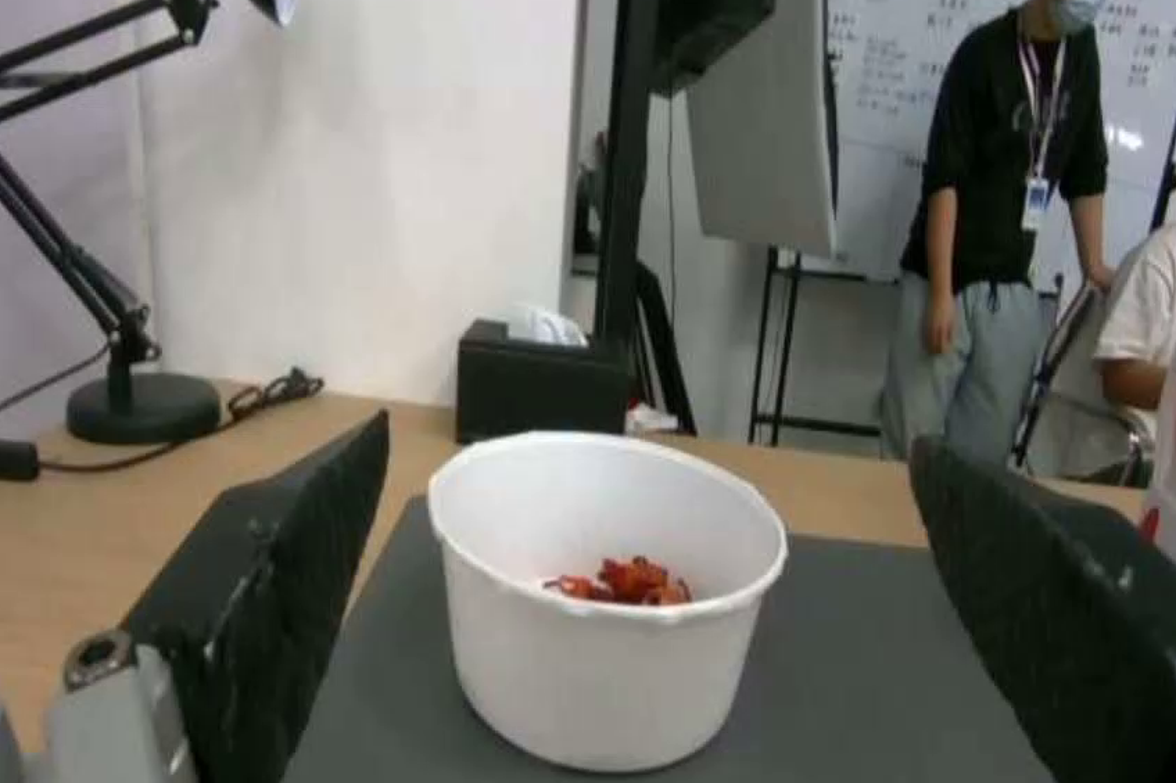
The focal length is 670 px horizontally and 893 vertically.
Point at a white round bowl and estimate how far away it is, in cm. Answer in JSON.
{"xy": [597, 686], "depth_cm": 35.4}
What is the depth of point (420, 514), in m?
0.631
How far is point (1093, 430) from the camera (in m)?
1.972
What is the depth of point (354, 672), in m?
0.435
